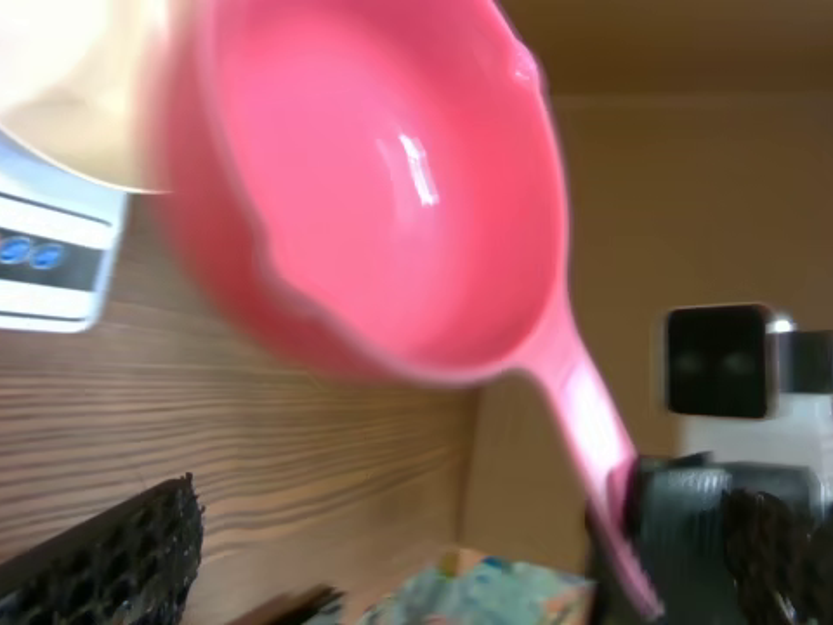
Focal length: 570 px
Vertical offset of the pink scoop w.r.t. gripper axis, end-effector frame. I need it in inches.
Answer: Up 1.7 in
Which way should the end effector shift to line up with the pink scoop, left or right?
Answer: Left
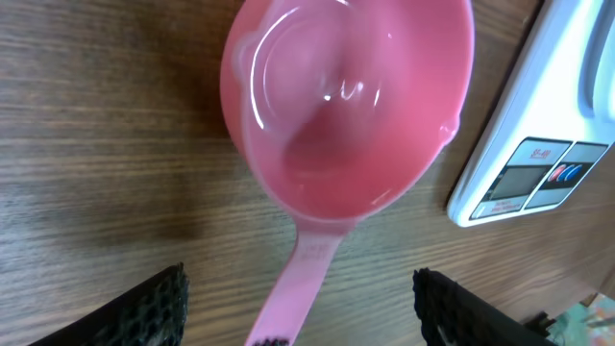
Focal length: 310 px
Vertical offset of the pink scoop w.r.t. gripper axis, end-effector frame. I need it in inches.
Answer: Up 2.3 in
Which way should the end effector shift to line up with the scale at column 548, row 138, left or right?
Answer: Right
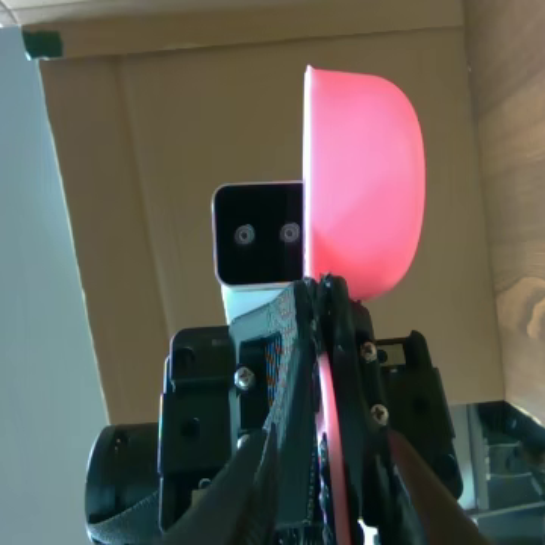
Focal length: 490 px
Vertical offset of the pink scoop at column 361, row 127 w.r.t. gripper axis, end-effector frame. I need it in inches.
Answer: Up 2.0 in
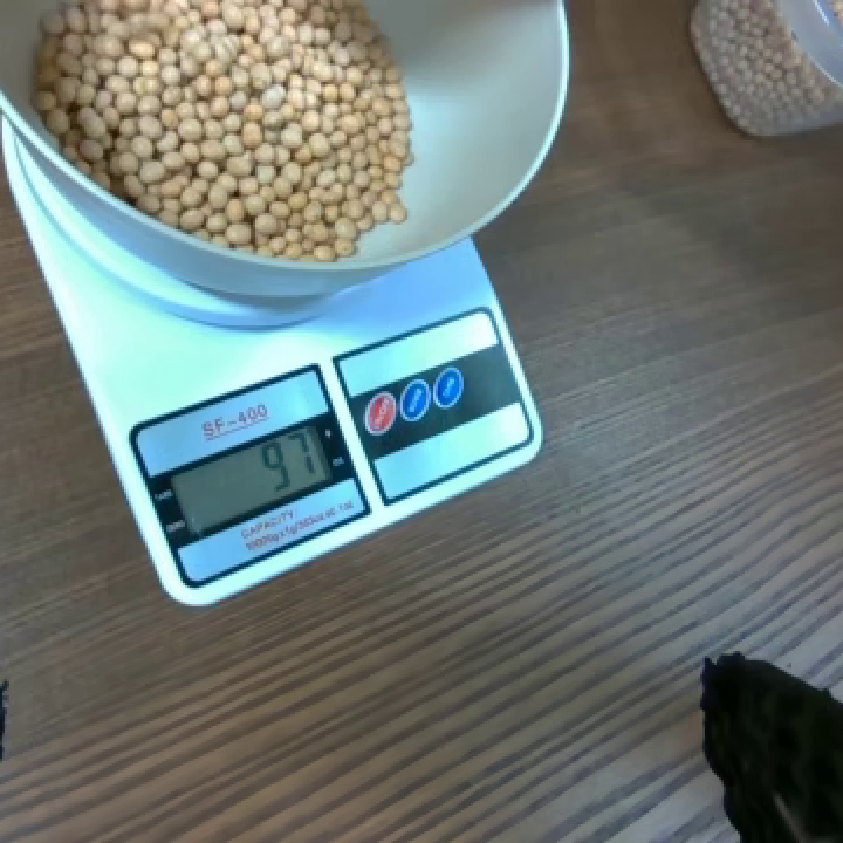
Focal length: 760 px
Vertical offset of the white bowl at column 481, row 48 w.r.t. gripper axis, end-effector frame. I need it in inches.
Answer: Up 2.9 in
